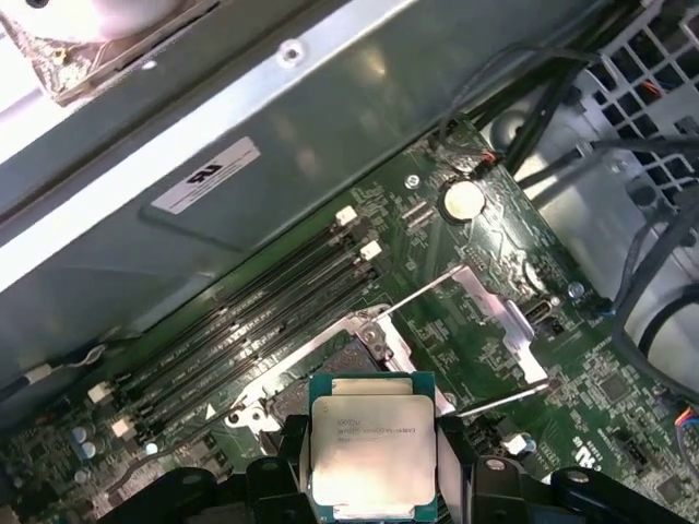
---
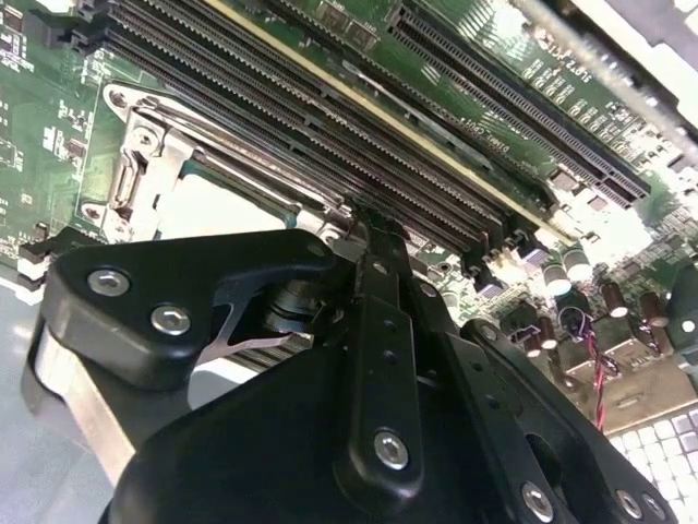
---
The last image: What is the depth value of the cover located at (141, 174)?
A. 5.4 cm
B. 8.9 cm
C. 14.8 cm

C. 14.8 cm

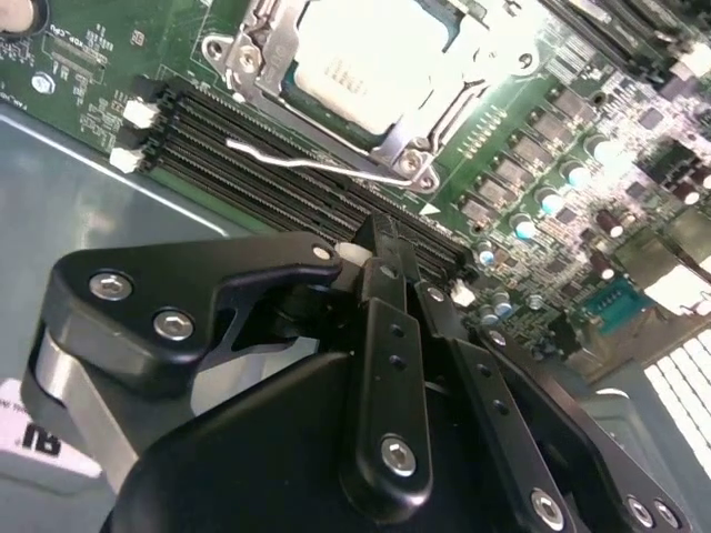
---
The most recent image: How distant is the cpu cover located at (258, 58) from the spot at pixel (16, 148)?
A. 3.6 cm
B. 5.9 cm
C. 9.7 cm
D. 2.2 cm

C. 9.7 cm

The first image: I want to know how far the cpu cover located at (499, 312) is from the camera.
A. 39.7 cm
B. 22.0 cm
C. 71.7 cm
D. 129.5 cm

B. 22.0 cm

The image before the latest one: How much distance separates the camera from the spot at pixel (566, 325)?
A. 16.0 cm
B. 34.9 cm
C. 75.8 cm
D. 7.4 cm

A. 16.0 cm

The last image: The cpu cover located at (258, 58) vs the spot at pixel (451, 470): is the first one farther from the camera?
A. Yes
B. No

A. Yes

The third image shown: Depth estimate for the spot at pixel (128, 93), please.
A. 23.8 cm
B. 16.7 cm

B. 16.7 cm

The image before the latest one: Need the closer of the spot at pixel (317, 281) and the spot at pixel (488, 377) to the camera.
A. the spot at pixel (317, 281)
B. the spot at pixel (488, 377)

B. the spot at pixel (488, 377)

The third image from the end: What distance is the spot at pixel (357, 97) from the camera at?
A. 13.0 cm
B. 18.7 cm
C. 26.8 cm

A. 13.0 cm

